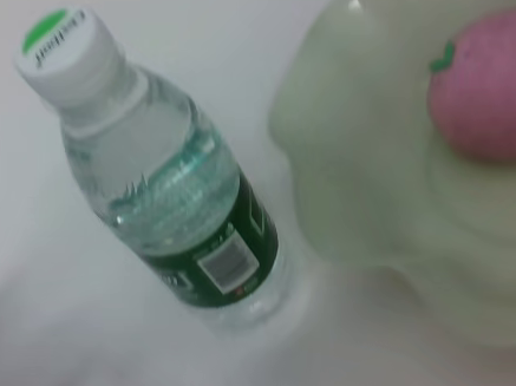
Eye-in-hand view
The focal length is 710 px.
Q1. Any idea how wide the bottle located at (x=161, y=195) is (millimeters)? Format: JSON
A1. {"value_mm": 58}

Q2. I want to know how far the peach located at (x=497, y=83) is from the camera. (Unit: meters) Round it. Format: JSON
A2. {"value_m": 0.30}

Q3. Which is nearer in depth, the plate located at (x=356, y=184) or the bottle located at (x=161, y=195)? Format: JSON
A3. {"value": "bottle"}

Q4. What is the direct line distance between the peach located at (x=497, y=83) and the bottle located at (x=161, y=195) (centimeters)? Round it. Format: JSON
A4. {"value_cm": 15}

